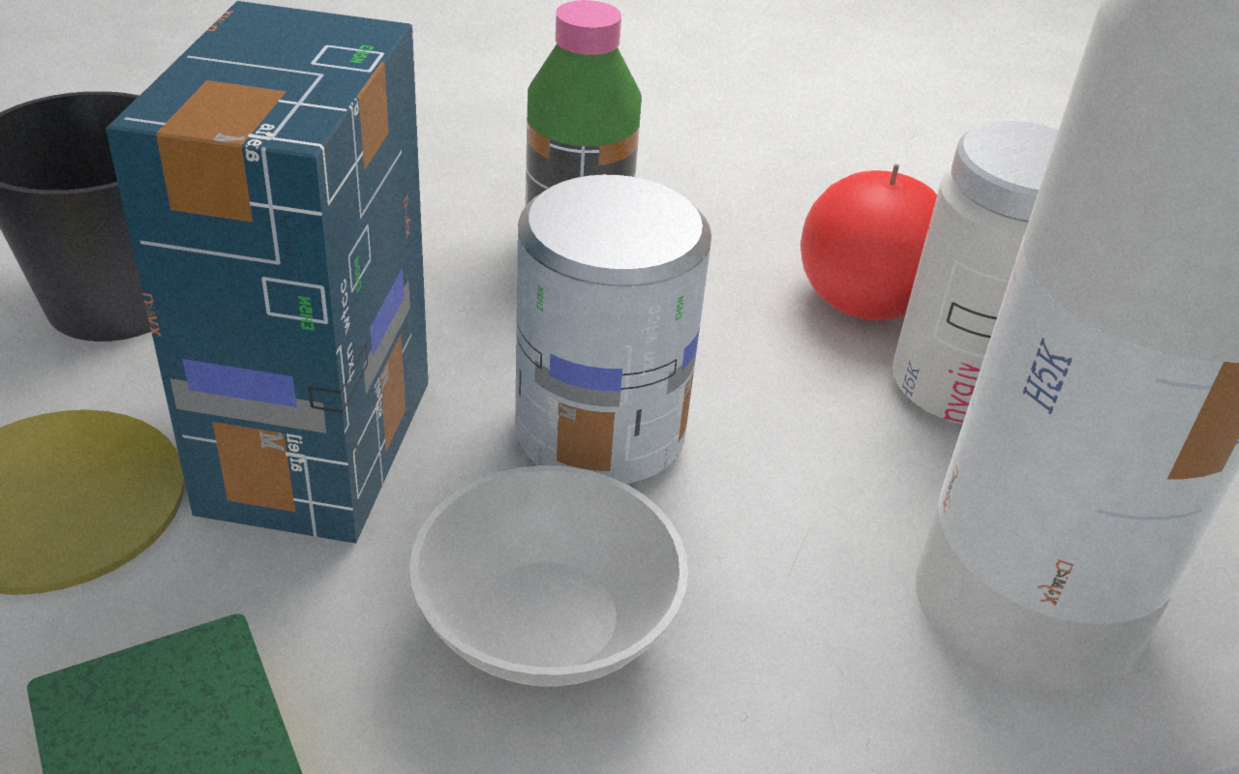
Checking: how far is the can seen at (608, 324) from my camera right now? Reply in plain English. The estimated depth of the can seen at (608, 324) from the camera is 456 mm.
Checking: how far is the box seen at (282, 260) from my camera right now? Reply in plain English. The estimated depth of the box seen at (282, 260) from the camera is 400 mm.
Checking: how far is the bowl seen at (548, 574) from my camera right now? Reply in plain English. The estimated depth of the bowl seen at (548, 574) from the camera is 472 mm.
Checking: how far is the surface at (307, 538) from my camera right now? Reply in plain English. The estimated depth of the surface at (307, 538) from the camera is 483 mm.
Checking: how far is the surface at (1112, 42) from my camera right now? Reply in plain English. The estimated depth of the surface at (1112, 42) from the camera is 329 mm.
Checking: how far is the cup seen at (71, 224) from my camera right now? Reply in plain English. The estimated depth of the cup seen at (71, 224) from the camera is 515 mm.
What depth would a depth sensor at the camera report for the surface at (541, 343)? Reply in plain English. The camera sees the surface at (541, 343) at a depth of 475 mm.
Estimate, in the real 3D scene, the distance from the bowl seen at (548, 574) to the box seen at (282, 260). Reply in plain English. distance from the bowl seen at (548, 574) to the box seen at (282, 260) is roughly 156 mm
